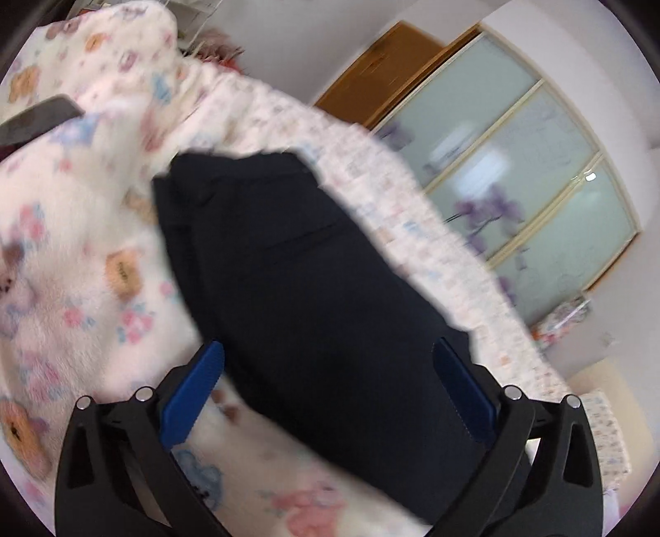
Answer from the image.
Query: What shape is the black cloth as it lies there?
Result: It is roughly a long rectangle.
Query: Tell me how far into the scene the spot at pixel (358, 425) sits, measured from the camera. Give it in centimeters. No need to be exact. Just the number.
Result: 12
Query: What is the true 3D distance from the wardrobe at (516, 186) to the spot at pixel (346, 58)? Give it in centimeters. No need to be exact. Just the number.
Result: 222
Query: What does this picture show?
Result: A gripper with blue pads on its fingers is over a piece of black fabric lying on a floral and teddy bear patterned blanket, with a wardrobe with frosted panels in the background.
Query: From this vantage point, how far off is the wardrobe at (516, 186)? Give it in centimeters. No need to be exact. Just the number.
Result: 158
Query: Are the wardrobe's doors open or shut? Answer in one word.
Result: Shut
